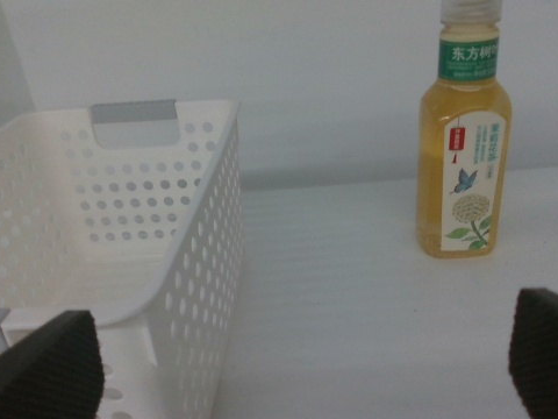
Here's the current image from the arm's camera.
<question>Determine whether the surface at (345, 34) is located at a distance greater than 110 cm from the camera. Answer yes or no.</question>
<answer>no</answer>
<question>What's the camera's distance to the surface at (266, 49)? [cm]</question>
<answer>56.0 cm, roughly.</answer>
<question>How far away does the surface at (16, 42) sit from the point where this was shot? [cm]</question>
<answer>Approximately 55.8 cm.</answer>
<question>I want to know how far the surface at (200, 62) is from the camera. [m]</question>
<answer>0.568 m, roughly.</answer>
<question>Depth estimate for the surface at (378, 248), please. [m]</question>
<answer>Roughly 0.484 m.</answer>
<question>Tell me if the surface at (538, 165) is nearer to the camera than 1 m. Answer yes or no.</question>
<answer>yes</answer>
